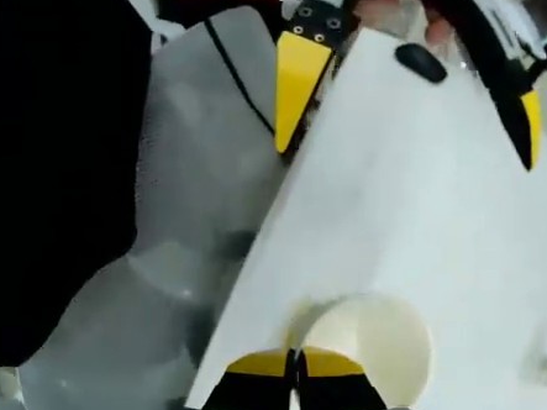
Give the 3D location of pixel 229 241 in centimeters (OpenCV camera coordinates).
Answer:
(-4.8, 3.8, 27.6)

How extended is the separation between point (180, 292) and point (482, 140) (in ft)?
1.54

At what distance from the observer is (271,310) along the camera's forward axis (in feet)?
0.80

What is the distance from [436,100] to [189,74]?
14.23 inches

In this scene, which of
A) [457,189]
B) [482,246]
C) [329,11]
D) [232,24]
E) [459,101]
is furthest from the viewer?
[459,101]

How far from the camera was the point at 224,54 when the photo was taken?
206mm

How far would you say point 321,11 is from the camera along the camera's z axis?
0.08m

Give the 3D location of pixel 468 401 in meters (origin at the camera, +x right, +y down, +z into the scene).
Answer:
(0.234, 0.232, 0.180)

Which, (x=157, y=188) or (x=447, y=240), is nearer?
(x=157, y=188)

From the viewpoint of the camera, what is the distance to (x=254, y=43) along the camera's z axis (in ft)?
0.72

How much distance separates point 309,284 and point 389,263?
8.9cm

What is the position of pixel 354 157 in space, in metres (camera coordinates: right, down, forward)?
(0.096, -0.058, 0.301)

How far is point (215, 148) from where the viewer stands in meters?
0.24

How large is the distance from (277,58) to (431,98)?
1.221 ft

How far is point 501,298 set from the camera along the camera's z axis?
8.84 inches

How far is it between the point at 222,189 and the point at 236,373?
0.19 meters

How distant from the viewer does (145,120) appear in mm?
178

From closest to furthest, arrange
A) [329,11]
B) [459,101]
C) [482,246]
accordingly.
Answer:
[329,11]
[482,246]
[459,101]

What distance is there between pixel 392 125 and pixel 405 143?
0.03 meters

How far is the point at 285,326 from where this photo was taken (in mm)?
236

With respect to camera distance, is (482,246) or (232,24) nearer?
(232,24)

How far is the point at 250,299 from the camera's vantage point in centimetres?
24.7

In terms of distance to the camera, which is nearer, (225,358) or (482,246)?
(225,358)
